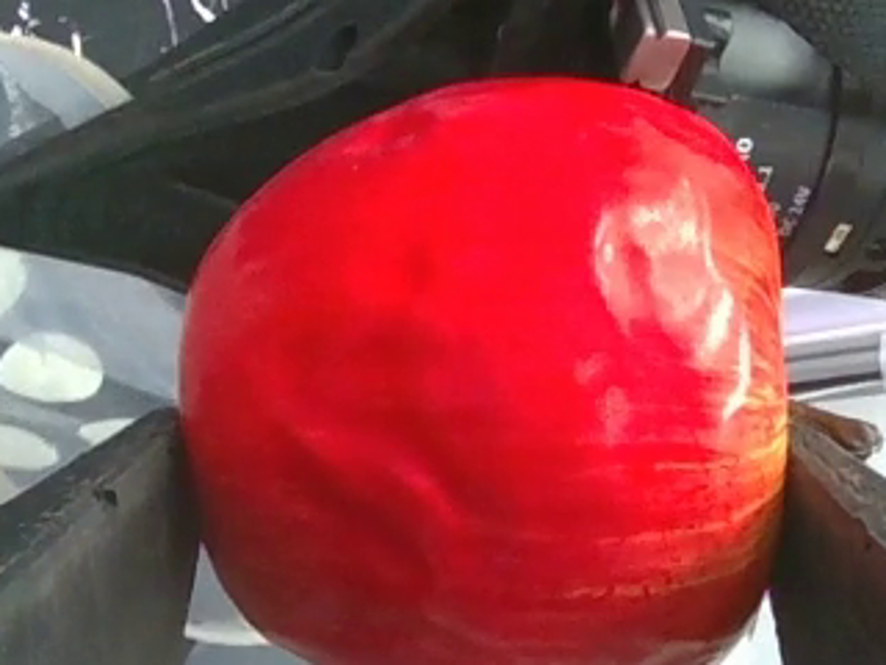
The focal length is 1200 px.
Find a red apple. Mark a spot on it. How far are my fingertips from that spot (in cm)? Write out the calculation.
Where the fingertips would meet: pixel (477, 442), depth ≈ 14.9 cm
Red apple: pixel (488, 356), depth ≈ 11.4 cm
Ahead = object depth − fingertip depth = 11.4 − 14.9 = -3.5 cm
Right of the fingertips ≈ 0.2 cm
Down from the fingertips ≈ -1.2 cm
Distance = √(ahead² + right² + down²) = √((-3.5)² + 0.2² + (-1.2)²) = 3.7 cm
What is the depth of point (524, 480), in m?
0.114
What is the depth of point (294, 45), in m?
0.189
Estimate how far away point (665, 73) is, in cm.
16.0
